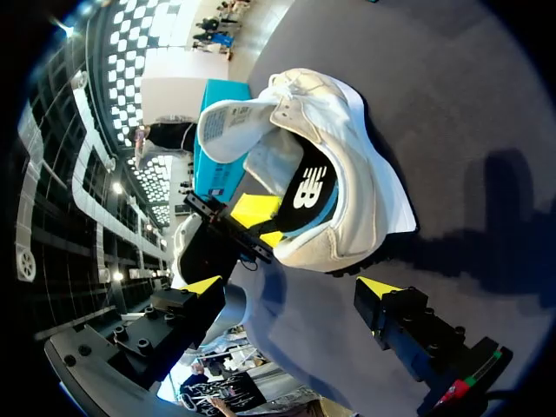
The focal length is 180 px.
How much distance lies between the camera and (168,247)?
615.5cm

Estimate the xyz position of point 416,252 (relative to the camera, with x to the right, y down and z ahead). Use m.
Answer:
(0.123, 0.038, 0.144)

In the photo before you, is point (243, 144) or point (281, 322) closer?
point (243, 144)

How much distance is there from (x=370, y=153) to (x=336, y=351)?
302 millimetres

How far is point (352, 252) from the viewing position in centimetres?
12.2

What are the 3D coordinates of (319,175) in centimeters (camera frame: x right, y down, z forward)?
(2.2, -3.0, 13.7)

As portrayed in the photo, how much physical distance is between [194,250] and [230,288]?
18.5cm

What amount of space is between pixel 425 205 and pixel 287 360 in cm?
51.0

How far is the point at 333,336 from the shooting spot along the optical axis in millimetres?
246

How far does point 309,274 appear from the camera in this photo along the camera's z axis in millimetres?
293

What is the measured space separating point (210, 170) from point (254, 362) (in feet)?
13.32

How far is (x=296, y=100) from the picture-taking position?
0.455 ft

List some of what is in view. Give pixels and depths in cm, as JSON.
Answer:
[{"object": "insole", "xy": [307, 195], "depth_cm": 13.3}]

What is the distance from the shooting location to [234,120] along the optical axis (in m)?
0.13

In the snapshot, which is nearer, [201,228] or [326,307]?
[201,228]

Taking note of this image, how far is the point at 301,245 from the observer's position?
11.6 cm

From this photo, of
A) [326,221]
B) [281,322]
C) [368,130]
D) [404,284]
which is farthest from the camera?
[281,322]

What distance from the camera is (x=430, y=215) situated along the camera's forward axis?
0.13 metres
